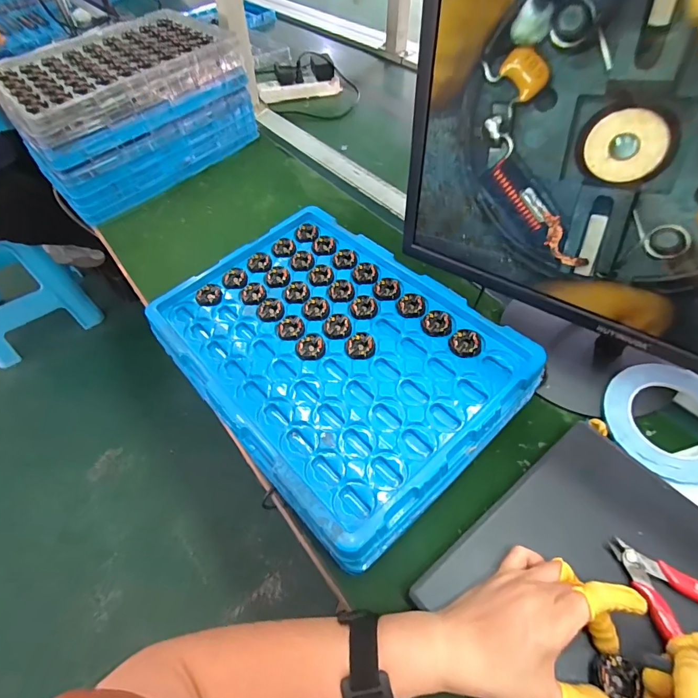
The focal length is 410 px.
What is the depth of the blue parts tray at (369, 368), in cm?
47.1
